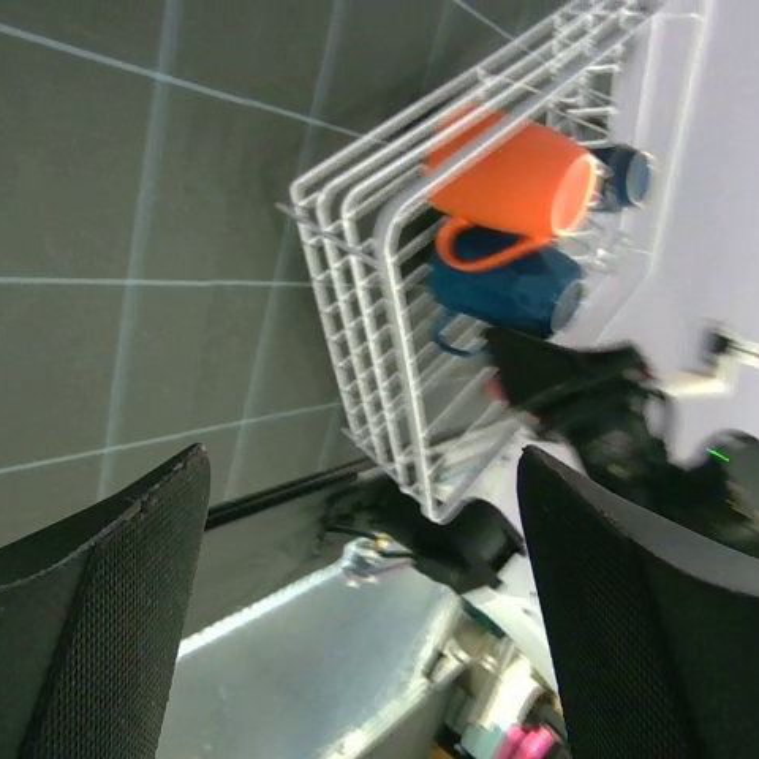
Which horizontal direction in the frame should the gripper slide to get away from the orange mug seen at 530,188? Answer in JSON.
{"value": "left"}

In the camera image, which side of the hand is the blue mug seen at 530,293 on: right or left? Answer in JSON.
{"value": "right"}

